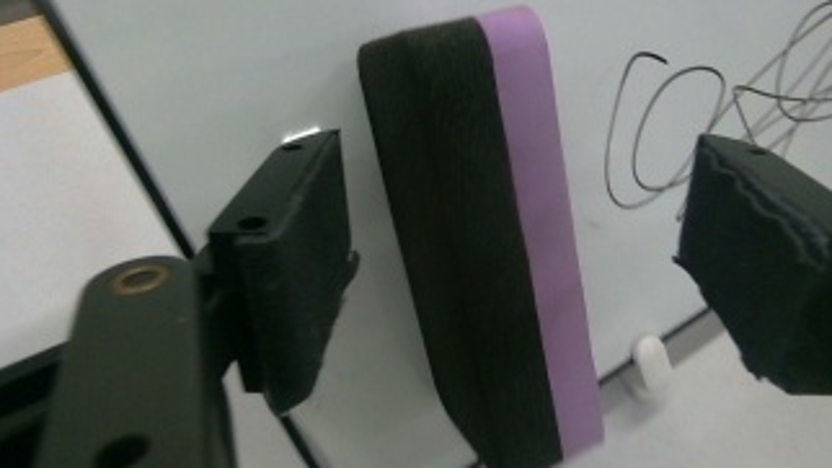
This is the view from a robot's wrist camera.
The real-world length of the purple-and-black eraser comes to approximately 10.9 cm.
